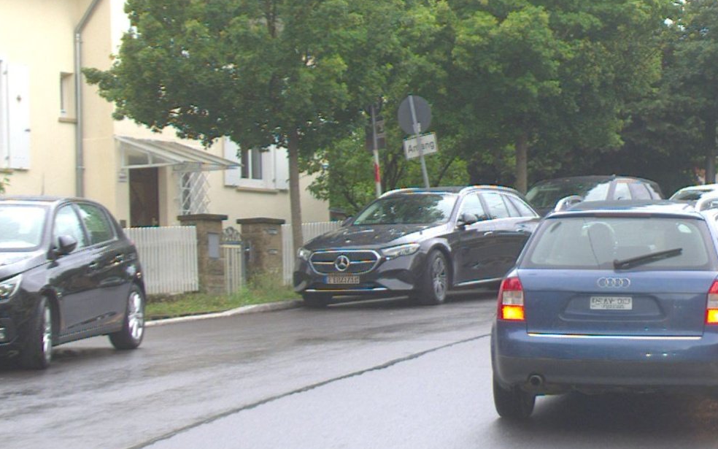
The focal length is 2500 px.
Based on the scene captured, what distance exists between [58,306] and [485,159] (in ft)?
83.7

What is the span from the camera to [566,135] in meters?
41.6

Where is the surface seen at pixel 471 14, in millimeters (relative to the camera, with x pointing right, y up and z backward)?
(1747, 3253, -38880)

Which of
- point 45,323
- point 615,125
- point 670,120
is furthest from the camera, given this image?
point 670,120

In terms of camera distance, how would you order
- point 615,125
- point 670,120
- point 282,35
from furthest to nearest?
point 670,120, point 615,125, point 282,35

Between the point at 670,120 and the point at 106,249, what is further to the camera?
the point at 670,120

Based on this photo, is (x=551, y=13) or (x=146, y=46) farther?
(x=551, y=13)

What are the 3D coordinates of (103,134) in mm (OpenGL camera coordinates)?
(-4124, 1443, -40388)

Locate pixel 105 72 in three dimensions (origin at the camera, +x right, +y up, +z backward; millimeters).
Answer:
(-4102, 2436, -40479)

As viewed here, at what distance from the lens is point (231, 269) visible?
39.1 meters

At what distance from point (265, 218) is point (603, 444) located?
98.0 ft

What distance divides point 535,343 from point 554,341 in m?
0.11

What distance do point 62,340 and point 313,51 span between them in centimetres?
1273

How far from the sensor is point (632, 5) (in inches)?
1576

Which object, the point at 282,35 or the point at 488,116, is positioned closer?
the point at 282,35

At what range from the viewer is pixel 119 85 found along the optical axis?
4041 cm

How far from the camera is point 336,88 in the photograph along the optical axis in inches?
1321

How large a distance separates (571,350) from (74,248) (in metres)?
7.70

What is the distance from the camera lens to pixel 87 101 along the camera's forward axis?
4046cm

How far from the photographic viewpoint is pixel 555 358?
14.9 meters

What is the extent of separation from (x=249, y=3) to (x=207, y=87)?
1.25 metres

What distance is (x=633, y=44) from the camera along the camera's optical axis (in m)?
40.4

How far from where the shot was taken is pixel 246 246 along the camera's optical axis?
4402cm
